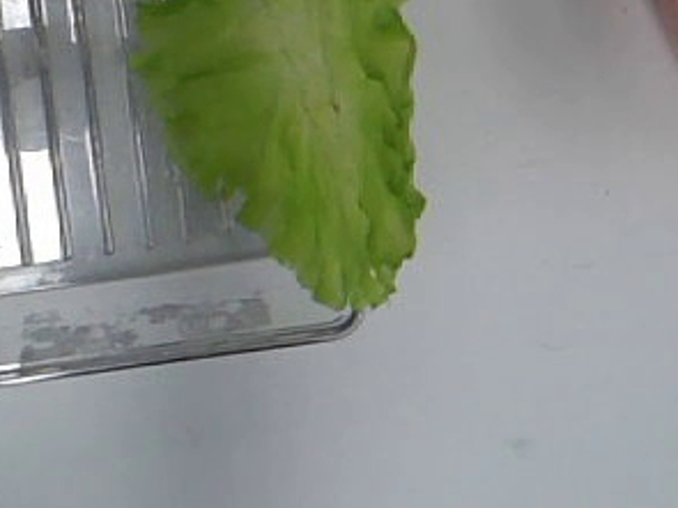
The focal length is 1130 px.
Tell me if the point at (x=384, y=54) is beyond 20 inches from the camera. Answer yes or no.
No
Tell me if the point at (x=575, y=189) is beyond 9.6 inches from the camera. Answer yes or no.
Yes
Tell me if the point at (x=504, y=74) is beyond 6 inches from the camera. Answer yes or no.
Yes
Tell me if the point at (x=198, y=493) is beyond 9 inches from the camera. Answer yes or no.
Yes
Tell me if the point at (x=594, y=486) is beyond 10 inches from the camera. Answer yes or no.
Yes
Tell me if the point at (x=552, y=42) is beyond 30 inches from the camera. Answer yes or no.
No
